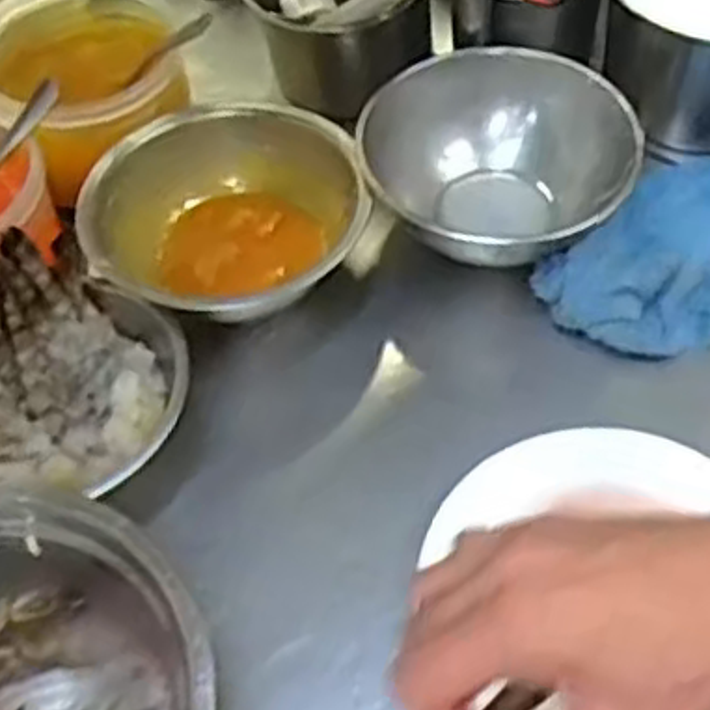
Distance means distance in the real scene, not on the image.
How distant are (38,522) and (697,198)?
0.428 metres

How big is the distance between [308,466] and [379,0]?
290mm

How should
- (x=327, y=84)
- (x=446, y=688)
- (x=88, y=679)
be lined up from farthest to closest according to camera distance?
(x=327, y=84)
(x=88, y=679)
(x=446, y=688)

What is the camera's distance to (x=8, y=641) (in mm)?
554

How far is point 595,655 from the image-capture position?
364 millimetres

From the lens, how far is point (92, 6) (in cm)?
78.8

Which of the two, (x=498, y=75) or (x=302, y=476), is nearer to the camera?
(x=302, y=476)

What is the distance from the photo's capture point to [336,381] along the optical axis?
0.699 meters

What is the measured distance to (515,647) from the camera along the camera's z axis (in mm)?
367

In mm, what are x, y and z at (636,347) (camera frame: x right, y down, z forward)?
(166, -4, 655)

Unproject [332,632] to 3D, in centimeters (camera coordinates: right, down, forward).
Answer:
(-1.1, 14.4, 58.7)

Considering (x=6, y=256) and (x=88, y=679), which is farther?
(x=6, y=256)

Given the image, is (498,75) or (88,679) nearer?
(88,679)

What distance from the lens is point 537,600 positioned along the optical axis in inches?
14.39

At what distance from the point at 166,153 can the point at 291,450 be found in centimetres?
20.9

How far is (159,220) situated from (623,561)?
0.452 m

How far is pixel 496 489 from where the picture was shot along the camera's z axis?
60.8 cm

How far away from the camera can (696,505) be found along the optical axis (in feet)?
1.964

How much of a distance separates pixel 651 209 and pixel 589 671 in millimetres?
382

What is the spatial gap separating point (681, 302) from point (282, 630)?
29.9 centimetres

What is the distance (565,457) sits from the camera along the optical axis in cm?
60.8

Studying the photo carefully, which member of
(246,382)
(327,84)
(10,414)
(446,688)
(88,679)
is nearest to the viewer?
(446,688)

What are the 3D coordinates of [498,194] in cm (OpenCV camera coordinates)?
(9.6, -10.7, 73.8)
